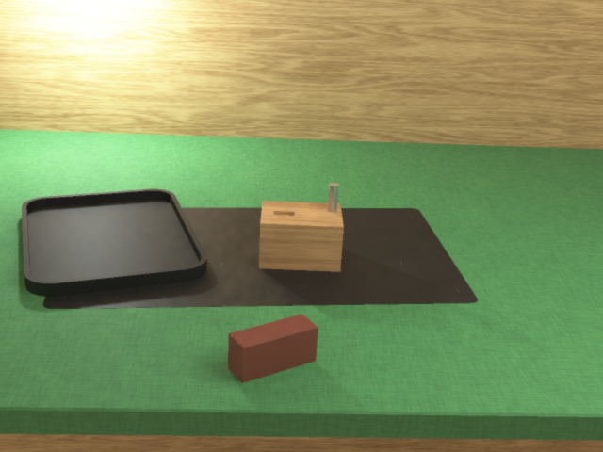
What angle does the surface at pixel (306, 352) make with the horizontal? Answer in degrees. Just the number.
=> 90
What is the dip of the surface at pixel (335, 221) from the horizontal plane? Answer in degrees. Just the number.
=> 1
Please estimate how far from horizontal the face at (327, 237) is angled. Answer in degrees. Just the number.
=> 90
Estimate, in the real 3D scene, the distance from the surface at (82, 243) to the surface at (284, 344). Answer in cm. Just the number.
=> 37.5
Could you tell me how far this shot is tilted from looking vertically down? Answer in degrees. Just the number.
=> 67
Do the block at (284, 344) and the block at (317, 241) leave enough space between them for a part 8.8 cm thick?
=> Yes.
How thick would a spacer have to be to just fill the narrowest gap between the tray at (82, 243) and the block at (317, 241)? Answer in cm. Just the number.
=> 6.4
